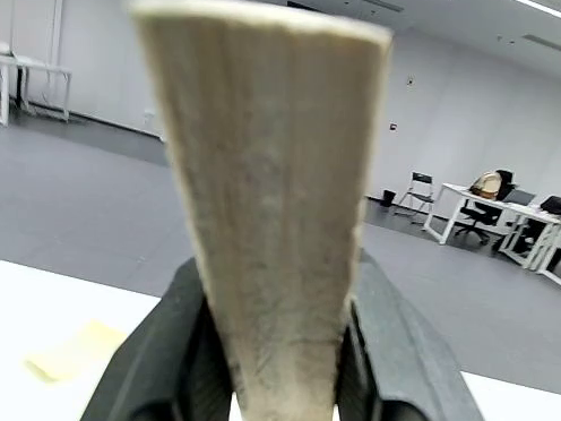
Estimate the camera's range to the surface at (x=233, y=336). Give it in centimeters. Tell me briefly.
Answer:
In this image, the depth of the surface at (x=233, y=336) is roughly 6.1 centimeters.
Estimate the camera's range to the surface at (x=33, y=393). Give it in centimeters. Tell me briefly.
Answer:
In this image, the depth of the surface at (x=33, y=393) is roughly 32.4 centimeters.
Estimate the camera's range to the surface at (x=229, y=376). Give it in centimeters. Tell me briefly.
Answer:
In this image, the depth of the surface at (x=229, y=376) is roughly 6.9 centimeters.
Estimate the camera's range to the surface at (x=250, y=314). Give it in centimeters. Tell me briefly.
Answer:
In this image, the depth of the surface at (x=250, y=314) is roughly 5.9 centimeters.
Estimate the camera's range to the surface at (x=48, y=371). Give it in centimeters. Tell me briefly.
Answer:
In this image, the depth of the surface at (x=48, y=371) is roughly 35.0 centimeters.
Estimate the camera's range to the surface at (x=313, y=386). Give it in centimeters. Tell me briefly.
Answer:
In this image, the depth of the surface at (x=313, y=386) is roughly 6.6 centimeters.
